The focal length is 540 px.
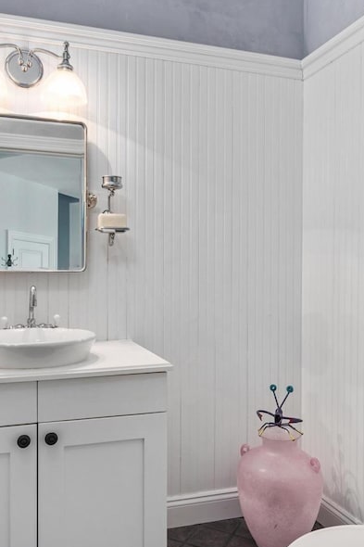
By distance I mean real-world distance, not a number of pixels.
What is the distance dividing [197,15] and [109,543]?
2.20 m

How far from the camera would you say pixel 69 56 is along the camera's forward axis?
2.10 metres

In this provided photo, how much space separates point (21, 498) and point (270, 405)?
4.28 ft

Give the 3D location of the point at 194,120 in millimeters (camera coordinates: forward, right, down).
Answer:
(2391, 52, -678)

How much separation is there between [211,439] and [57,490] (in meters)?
0.95

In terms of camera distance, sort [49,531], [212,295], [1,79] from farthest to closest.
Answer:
[212,295]
[1,79]
[49,531]

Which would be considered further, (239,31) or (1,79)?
(239,31)

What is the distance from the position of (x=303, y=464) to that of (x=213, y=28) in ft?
6.39

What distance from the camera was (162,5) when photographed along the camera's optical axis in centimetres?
241

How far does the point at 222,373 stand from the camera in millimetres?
2448

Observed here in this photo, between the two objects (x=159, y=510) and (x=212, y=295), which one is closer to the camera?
(x=159, y=510)

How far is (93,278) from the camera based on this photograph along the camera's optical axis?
2215mm

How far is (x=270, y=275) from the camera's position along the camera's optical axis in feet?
8.32

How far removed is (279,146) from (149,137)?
639mm

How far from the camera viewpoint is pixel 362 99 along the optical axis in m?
2.16

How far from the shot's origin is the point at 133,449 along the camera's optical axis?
173 cm

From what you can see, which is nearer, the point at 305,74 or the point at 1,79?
the point at 1,79

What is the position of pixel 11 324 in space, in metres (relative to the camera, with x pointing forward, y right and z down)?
(2.09, -0.67, 0.20)

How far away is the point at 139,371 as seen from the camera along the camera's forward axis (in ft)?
5.68

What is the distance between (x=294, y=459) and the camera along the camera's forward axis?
2116mm

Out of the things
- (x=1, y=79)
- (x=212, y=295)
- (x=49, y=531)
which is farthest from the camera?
(x=212, y=295)

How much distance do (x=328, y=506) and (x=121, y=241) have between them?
4.77 feet

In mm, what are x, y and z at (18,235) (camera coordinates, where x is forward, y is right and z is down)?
(2080, -641, -150)
